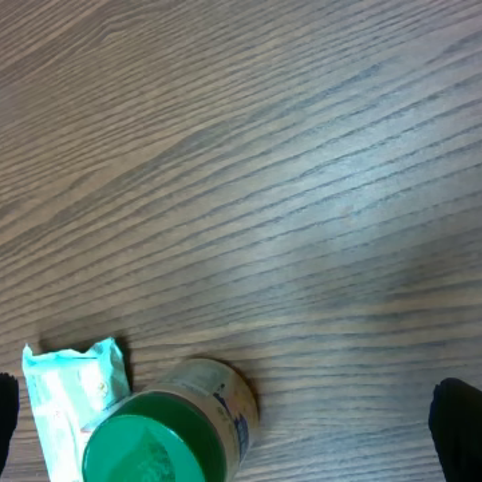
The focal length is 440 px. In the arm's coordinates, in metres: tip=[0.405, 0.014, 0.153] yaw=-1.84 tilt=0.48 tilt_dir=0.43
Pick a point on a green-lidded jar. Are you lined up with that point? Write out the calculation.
Green-lidded jar: at (177, 437)
Going straight down, the gripper lands at: (316, 283)
Offset right in the picture ≈ -0.048 m
Offset up in the picture ≈ -0.057 m
Picture right, in the arm's axes = (cos(yaw), sin(yaw)) = (cos(-1.84), sin(-1.84)) = (-0.266, -0.964)
Picture up, in the arm's axes = (-sin(yaw), cos(yaw)) = (0.964, -0.266)
Move = offset right · picture right + offset up · picture up = -0.048 · (-0.266, -0.964) + (-0.057) · (0.964, -0.266) = (-0.042, 0.061) m
Goal = tip + move = (0.405, 0.014) + (-0.042, 0.061) = (0.363, 0.075) m
Distance to move = √((-0.042)² + 0.061²) = 0.074 m
Lined up (within 0.02 m)? 0.074 ≥ 0.02, so no
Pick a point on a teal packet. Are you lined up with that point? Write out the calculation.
Teal packet: at (78, 387)
Going straight down, the gripper lands at: (316, 283)
Offset right in the picture ≈ -0.143 m
Offset up in the picture ≈ -0.071 m
Picture right, in the arm's axes = (cos(yaw), sin(yaw)) = (cos(-1.84), sin(-1.84)) = (-0.266, -0.964)
Picture up, in the arm's axes = (-sin(yaw), cos(yaw)) = (0.964, -0.266)
Move = offset right · picture right + offset up · picture up = -0.143 · (-0.266, -0.964) + (-0.071) · (0.964, -0.266) = (-0.030, 0.157) m
Goal = tip + move = (0.405, 0.014) + (-0.030, 0.157) = (0.375, 0.171) m
Distance to move = √((-0.030)² + 0.157²) = 0.160 m
Lined up (within 0.02 m)? 0.160 ≥ 0.02, so no
